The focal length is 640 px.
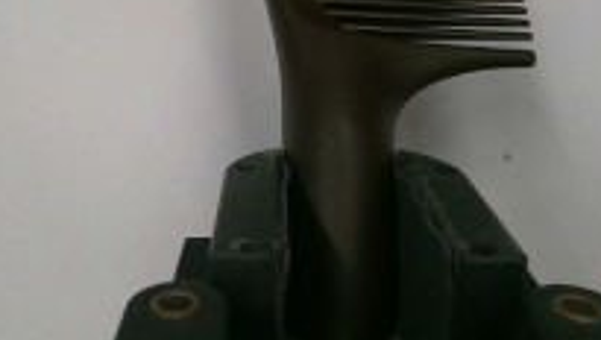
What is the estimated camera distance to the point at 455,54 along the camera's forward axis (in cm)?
8.9

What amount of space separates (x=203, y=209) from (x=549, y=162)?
0.077 metres

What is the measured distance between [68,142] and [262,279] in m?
0.084

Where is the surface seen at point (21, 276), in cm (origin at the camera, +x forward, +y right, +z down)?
(13.0, -5.8, 2.2)

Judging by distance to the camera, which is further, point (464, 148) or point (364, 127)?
point (464, 148)

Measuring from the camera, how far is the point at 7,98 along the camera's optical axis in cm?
13.8

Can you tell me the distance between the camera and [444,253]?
7.0 centimetres

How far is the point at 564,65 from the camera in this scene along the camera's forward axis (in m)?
0.148

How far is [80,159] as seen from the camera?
0.136m

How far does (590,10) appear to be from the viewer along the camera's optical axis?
0.151m

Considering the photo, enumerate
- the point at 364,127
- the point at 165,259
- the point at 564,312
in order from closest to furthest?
1. the point at 564,312
2. the point at 364,127
3. the point at 165,259

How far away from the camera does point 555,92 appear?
147 mm

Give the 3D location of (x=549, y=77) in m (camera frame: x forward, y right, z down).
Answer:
(0.147, 0.057, -0.021)

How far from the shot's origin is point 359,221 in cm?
8.4

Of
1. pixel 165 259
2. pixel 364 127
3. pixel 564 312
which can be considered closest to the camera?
pixel 564 312

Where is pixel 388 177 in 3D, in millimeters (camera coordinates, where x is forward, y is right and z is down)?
(87, 12, 1)

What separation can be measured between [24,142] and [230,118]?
1.77 inches

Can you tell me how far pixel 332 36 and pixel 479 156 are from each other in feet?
0.218

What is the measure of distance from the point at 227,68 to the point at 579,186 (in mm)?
82

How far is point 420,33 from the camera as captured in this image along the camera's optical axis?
90 millimetres

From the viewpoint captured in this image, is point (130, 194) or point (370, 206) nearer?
point (370, 206)

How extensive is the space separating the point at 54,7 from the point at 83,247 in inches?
2.19

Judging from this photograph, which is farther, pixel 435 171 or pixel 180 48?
pixel 180 48
